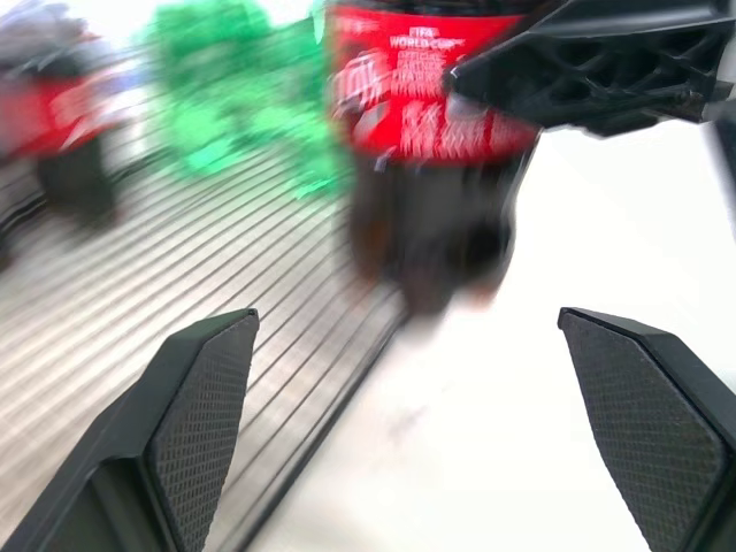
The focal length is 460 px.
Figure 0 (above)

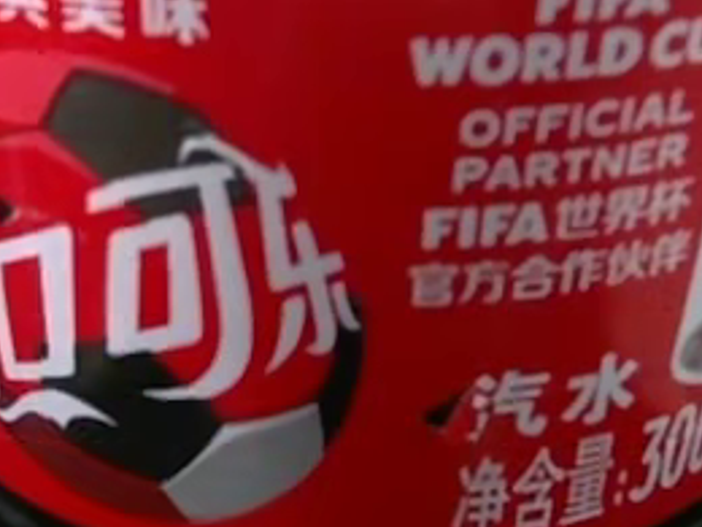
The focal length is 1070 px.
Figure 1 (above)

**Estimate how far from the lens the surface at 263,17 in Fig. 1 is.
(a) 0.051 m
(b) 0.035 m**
a

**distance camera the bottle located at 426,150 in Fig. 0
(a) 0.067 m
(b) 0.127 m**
b

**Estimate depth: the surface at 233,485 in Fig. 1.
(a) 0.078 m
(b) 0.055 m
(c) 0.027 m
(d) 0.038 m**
b

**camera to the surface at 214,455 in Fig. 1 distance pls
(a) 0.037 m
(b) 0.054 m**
b

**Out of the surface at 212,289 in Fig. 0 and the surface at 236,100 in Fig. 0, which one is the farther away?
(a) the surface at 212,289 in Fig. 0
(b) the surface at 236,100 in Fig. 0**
b

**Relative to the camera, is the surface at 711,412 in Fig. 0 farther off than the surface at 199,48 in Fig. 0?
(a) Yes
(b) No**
b

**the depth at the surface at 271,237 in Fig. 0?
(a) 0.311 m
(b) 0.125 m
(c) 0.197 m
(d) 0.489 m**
a

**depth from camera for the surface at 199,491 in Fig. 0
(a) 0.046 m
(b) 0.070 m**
b

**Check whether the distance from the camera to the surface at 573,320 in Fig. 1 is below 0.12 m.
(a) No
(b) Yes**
b

